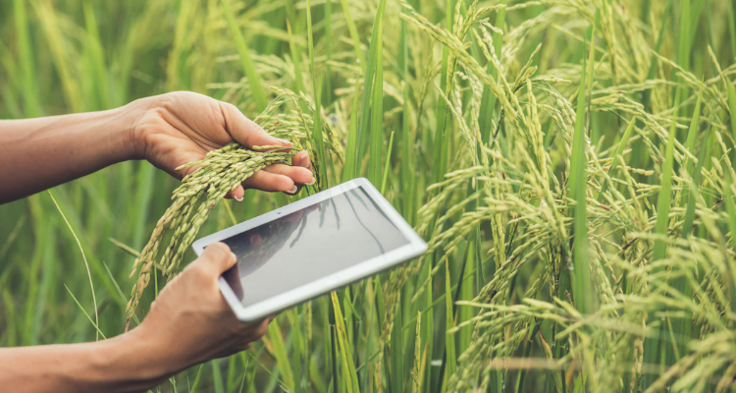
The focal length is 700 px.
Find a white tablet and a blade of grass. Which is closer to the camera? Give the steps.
White tablet: pixel (312, 248), depth: about 72.8 cm
Blade of grass: pixel (579, 196), depth: about 65.1 cm
Comparison: 65.1 < 72.8
Answer: blade of grass
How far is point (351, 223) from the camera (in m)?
0.742
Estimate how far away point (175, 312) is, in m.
0.676
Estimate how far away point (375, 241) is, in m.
0.708
